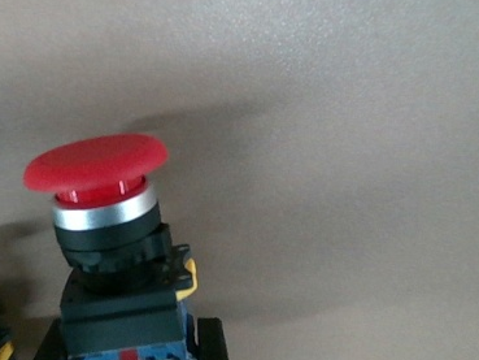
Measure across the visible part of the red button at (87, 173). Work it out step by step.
Physical size ≈ 3.8 cm
Endpoints: (25, 184), (165, 160)
Size in pixels = √((165 - 25)² + (184 - 160)²) = 142 px
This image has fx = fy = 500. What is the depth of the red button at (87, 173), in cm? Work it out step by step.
Depth = focal length · physical size / size in pixels = 500 · 3.8 / 142 = 13.4 cm
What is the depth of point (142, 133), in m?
0.17
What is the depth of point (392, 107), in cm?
15.9
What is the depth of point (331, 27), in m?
0.15
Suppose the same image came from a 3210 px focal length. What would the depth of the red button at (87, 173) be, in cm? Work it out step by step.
Depth = focal length · physical size / size in pixels = 3210 · 3.8 / 142 = 85.9 cm
